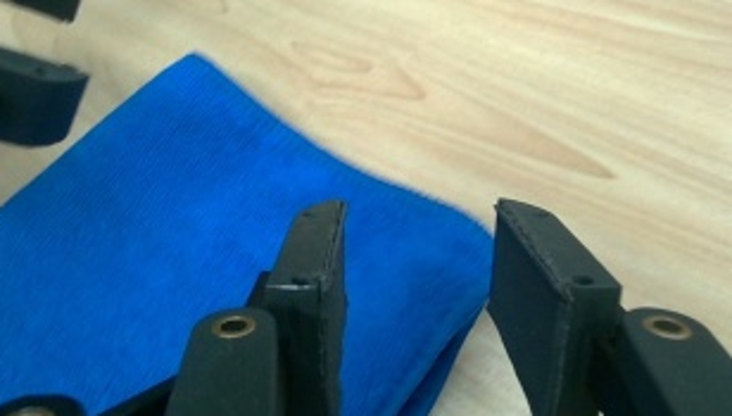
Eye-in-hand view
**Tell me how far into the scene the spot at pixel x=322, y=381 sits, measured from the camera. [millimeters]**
around 72 millimeters

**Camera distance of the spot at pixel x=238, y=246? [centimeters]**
around 16.1 centimeters

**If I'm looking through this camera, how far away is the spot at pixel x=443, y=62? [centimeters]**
around 20.2 centimeters

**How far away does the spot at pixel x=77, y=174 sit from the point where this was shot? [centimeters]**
around 17.1 centimeters

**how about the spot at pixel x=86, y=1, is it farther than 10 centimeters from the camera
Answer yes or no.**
yes

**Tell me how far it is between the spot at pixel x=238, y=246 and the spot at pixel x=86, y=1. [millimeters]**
around 158 millimeters

